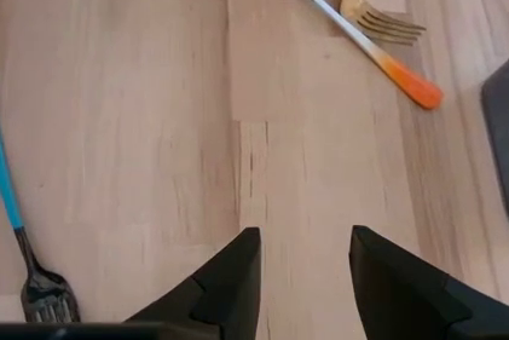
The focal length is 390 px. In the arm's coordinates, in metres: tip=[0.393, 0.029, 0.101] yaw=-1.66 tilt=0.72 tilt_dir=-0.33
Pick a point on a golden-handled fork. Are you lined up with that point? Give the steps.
Golden-handled fork: pixel (385, 28)
Spot straight below the gripper: (249, 273)
Gap right in the image: about 0.093 m
Gap up in the image: about 0.173 m
Image right, in the arm's axes = (cos(yaw), sin(yaw)) = (cos(-1.66), sin(-1.66)) = (-0.089, -0.996)
Image up, in the arm's axes = (-sin(yaw), cos(yaw)) = (0.996, -0.089)
Move = gap right * image right + gap up * image up = 0.093 * (-0.089, -0.996) + 0.173 * (0.996, -0.089) = (0.164, -0.108) m
Target = tip + move = (0.393, 0.029) + (0.164, -0.108) = (0.557, -0.079) m
Length of the move = sqrt(0.164^2 + (-0.108)^2) = 0.196 m
Lined up (within 0.02 m)? 0.196 >= 0.02, so no
